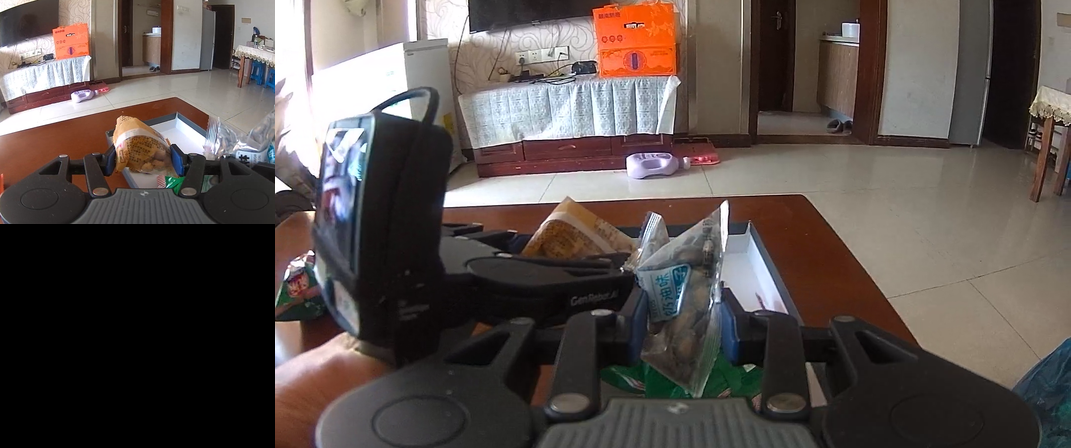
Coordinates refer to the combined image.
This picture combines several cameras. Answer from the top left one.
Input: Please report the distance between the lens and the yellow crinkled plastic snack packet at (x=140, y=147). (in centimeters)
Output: 11.1 cm
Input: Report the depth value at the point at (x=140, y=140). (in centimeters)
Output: 11.1 cm
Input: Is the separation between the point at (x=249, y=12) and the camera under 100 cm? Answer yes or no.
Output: no
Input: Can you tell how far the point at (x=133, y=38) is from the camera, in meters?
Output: 3.403 m
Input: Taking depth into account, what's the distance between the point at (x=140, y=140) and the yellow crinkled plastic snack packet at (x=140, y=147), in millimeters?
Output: 6 mm
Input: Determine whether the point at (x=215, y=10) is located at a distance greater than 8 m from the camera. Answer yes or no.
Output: no
